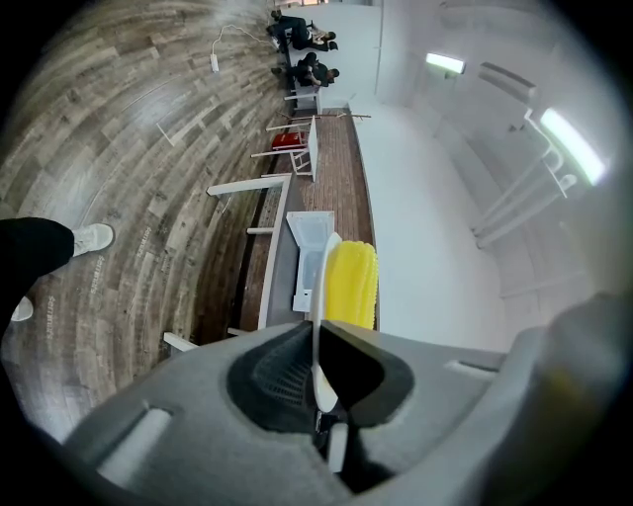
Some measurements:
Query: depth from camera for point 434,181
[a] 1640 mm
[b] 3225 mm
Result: a
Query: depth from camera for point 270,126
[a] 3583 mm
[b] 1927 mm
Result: b
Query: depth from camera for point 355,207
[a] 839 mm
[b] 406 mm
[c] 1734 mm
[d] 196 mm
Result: c
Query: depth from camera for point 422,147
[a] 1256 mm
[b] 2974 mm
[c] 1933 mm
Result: c
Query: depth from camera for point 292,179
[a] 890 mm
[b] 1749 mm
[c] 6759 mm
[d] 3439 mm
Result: a
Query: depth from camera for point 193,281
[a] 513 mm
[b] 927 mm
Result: b
